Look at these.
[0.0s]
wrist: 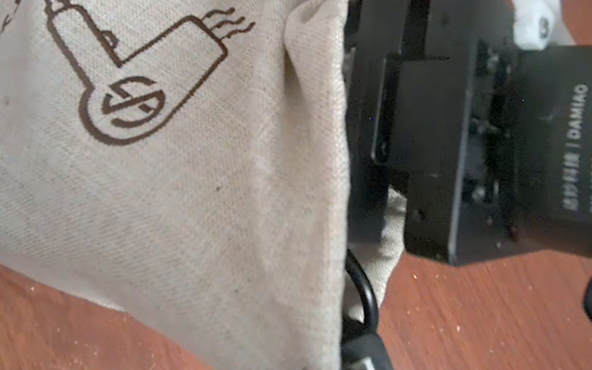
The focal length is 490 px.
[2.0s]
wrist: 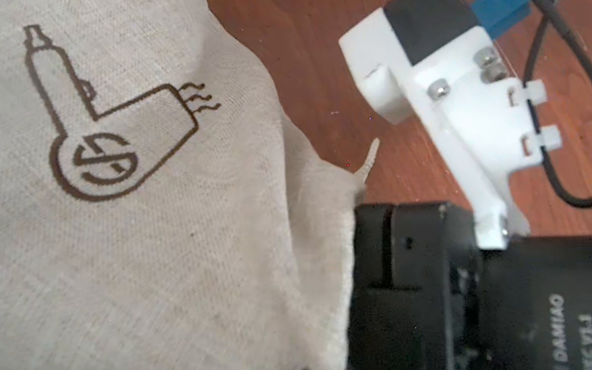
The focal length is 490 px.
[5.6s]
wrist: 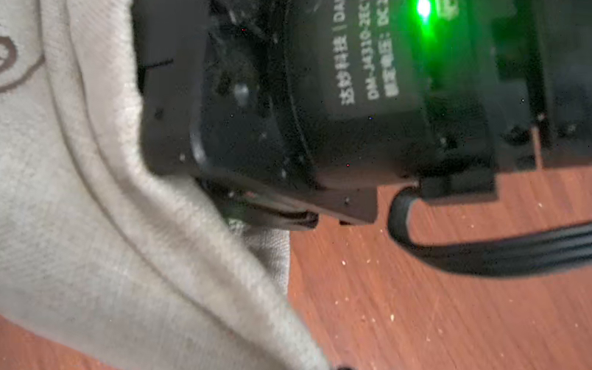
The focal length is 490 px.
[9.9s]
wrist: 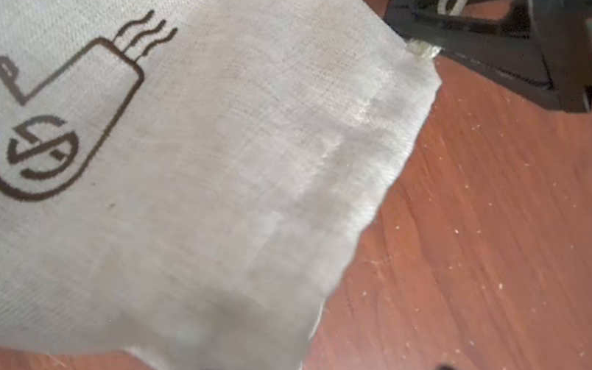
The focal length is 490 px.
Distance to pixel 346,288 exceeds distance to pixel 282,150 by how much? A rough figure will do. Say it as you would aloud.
Eighty-two millimetres.
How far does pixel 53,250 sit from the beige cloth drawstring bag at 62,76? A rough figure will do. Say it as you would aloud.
Fifty-six millimetres.
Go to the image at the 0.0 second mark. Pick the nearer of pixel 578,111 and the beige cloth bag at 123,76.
Pixel 578,111.
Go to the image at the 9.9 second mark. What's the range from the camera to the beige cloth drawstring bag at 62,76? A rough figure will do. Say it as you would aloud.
One hundred seventy-nine millimetres.
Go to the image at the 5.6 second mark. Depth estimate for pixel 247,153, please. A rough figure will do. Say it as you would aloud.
One hundred millimetres.
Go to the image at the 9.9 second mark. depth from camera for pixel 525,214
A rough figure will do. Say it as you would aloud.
Two hundred seventy-four millimetres.
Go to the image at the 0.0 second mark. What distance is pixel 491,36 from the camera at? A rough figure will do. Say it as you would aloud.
One hundred twenty-eight millimetres.
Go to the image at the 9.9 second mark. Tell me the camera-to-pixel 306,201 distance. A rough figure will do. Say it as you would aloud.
One hundred fifty-nine millimetres.
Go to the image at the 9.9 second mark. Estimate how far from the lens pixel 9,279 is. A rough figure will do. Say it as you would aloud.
One hundred seventy-one millimetres.
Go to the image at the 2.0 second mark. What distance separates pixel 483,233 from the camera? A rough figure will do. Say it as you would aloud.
One hundred twenty-seven millimetres.
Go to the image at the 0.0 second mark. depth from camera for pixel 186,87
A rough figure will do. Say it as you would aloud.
One hundred sixty millimetres.
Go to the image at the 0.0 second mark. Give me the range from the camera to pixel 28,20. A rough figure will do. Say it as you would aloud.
One hundred eighty-seven millimetres.
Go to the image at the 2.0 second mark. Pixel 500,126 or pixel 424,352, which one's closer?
Pixel 424,352.
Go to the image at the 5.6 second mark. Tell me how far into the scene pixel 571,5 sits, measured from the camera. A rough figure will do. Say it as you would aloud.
Eighty millimetres.
